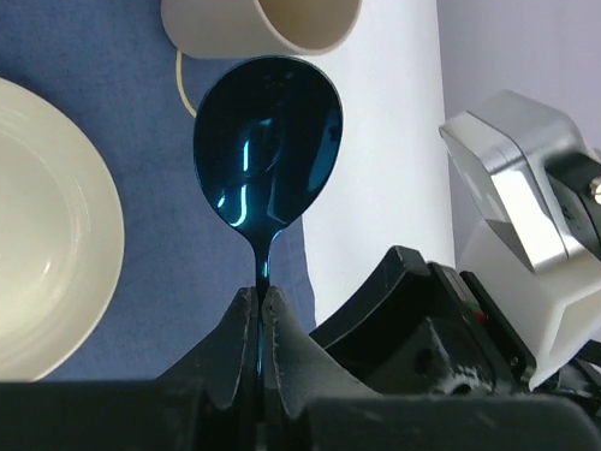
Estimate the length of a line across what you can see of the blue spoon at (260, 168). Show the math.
Physical span ≈ 3.9 cm
Endpoints: (194, 133), (314, 198)
Span in the image = sqrt((314 - 194)^2 + (198 - 133)^2) = 136 px
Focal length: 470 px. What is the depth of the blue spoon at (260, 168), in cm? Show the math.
Distance from the camera = focal length * physical span / span in the image = 470 * 3.9 / 136 = 13.5 cm
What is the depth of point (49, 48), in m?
0.295
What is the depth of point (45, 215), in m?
0.308
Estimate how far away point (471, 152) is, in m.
0.135
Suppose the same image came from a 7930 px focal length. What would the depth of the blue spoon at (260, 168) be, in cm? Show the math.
Distance from the camera = focal length * physical span / span in the image = 7930 * 3.9 / 136 = 227.4 cm
